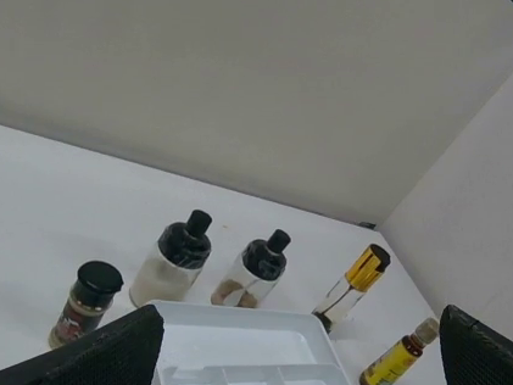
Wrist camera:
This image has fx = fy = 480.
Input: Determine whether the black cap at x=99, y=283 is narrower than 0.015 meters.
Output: nope
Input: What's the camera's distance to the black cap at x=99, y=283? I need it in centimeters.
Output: roughly 43.5 centimeters
